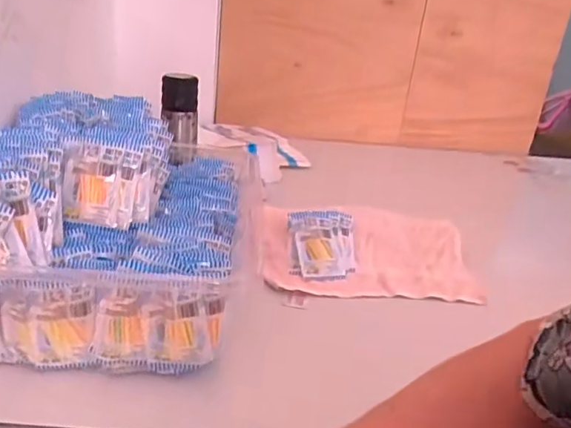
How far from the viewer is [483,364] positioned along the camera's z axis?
0.357 m

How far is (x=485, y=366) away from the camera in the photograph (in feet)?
1.164

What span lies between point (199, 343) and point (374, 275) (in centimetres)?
35.8

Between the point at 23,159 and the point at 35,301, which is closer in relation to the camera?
the point at 35,301

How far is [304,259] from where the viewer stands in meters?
0.740

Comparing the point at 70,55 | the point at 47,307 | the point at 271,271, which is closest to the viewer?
the point at 47,307

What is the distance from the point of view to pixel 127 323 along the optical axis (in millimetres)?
480

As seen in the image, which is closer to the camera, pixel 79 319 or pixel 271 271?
pixel 79 319

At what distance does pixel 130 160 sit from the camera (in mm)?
593

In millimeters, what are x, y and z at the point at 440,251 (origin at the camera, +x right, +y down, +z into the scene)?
(246, 61, 860)

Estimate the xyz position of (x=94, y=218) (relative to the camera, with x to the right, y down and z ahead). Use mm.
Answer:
(-219, 5, 582)

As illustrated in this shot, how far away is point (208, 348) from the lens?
1.613 ft

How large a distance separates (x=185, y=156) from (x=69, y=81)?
2.498 feet

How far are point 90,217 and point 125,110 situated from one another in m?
0.231

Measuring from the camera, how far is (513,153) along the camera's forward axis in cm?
163.9

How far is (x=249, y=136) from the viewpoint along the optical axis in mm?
1291

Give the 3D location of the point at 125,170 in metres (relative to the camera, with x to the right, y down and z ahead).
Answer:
(-0.188, -0.051, 0.601)

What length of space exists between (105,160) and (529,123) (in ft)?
4.695

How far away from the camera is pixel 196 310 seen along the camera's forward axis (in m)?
0.478

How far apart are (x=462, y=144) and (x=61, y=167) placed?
1341mm

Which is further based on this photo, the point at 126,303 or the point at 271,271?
the point at 271,271

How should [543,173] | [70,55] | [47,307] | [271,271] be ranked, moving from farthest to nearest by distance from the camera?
[543,173], [70,55], [271,271], [47,307]

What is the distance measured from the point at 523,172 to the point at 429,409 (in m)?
1.324
